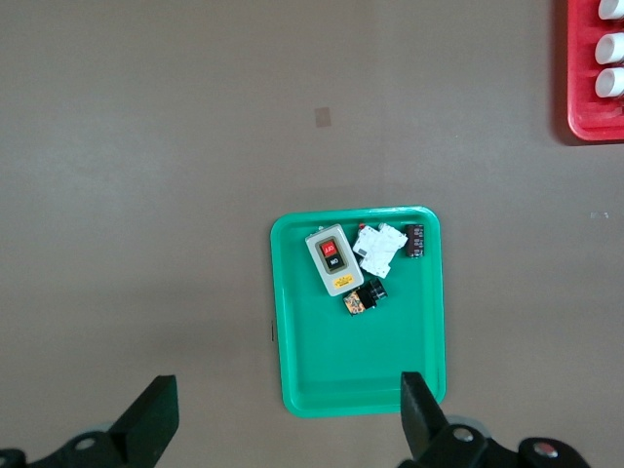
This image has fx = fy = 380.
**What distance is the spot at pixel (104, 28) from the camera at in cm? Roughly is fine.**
58 cm

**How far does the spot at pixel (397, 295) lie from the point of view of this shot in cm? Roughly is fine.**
62 cm

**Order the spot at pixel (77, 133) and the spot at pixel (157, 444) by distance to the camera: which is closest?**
The spot at pixel (157, 444)

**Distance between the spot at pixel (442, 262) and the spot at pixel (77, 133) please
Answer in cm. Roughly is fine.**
62 cm

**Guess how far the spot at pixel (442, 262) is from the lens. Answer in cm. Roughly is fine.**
62 cm

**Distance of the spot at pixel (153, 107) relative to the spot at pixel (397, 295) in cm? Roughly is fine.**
49 cm

